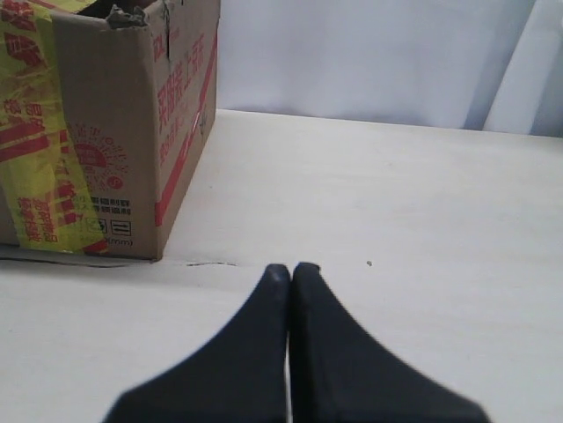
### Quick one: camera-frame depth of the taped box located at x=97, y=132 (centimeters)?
~32 centimeters

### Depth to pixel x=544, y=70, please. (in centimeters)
~64 centimeters

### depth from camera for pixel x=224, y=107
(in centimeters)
~69 centimeters

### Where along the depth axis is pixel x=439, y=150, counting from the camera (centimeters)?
~63 centimeters

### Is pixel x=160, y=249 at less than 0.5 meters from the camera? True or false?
true

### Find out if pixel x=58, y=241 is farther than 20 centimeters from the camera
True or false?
true

